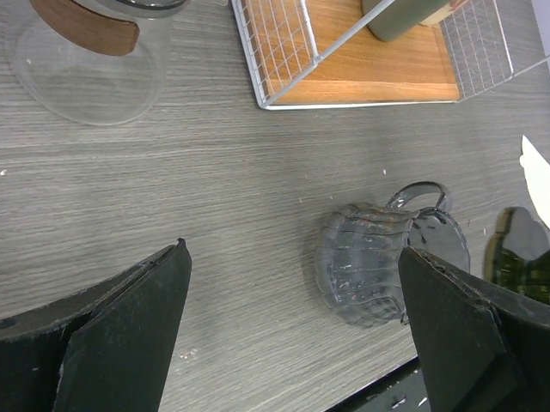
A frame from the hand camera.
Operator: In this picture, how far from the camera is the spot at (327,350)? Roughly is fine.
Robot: About 31 cm.
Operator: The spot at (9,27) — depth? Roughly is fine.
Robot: About 24 cm.
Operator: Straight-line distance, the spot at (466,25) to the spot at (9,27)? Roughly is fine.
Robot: About 55 cm.
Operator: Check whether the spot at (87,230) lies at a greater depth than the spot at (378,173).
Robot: No.
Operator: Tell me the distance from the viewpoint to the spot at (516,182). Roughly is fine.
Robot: About 52 cm.
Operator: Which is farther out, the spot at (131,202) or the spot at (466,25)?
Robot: The spot at (466,25).
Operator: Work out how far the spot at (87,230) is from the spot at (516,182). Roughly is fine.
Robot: About 56 cm.
